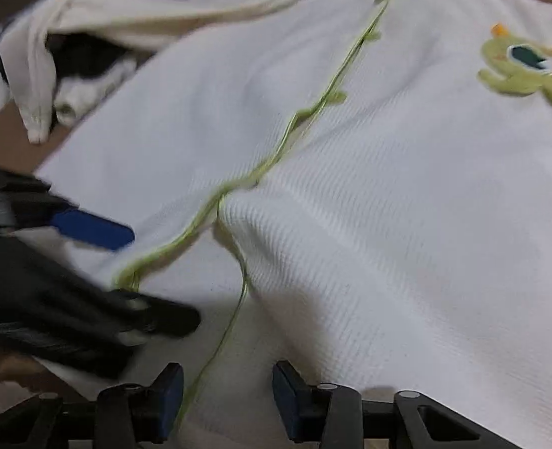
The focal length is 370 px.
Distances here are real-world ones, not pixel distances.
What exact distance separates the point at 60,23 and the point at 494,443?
47.9cm

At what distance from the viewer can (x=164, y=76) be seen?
0.351m

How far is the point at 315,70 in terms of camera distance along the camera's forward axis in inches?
11.55

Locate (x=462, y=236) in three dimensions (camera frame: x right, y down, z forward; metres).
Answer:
(0.093, 0.003, 0.170)

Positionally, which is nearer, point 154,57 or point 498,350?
point 498,350

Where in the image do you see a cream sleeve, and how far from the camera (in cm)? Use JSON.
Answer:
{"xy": [130, 13], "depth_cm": 35.6}

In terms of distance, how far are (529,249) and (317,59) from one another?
0.230 metres

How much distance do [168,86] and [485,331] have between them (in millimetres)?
330

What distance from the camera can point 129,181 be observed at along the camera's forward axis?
278 mm

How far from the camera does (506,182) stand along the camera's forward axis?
0.184 meters

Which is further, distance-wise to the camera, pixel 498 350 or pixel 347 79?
pixel 347 79

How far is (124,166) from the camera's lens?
289 millimetres

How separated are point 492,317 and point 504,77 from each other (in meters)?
0.214

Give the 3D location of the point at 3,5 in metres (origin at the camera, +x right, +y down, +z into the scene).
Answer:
(-0.760, -0.716, 0.761)

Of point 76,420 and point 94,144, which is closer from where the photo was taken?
point 76,420

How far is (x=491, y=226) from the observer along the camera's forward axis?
6.69 inches

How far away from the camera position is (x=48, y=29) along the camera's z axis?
1.073ft

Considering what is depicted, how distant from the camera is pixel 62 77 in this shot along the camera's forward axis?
0.371 m
